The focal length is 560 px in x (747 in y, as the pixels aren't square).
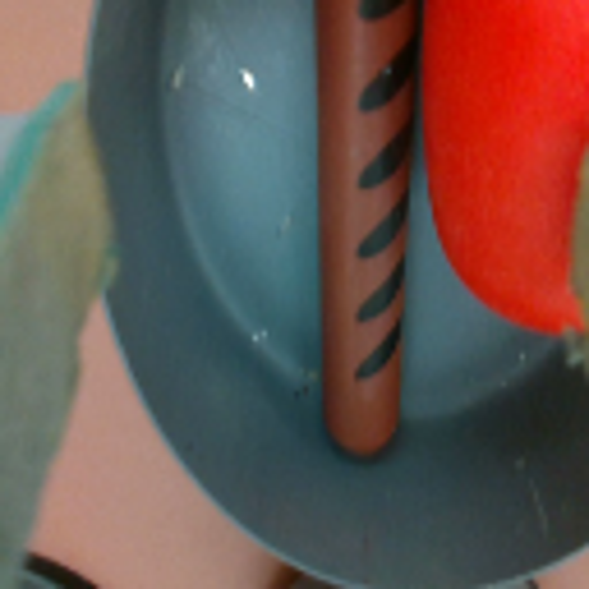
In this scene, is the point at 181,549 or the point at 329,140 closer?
the point at 329,140

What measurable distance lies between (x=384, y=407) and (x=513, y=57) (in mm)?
82

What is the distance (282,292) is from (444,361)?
0.048 meters

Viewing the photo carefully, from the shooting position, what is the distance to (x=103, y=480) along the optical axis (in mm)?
194

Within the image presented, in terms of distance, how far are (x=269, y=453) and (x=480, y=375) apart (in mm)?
62

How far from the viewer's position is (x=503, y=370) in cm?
15.6

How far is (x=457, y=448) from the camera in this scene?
0.152 m

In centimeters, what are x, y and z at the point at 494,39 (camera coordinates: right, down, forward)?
(3.1, -3.0, 8.8)

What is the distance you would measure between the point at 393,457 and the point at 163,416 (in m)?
0.064

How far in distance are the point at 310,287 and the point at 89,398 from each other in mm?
79

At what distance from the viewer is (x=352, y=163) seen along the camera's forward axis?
5.02 inches

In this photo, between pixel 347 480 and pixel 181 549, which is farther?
pixel 181 549

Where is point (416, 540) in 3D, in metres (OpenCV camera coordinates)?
(0.030, 0.044, 0.137)

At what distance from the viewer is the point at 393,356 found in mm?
149

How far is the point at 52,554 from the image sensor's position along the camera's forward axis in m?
0.204

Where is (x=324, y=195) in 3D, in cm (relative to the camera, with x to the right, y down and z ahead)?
(0.7, -1.9, 13.6)

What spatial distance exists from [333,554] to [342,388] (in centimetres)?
3.2

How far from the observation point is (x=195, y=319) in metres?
0.149

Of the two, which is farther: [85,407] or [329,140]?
[85,407]

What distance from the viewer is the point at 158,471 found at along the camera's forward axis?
194mm

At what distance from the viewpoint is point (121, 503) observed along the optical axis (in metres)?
0.198
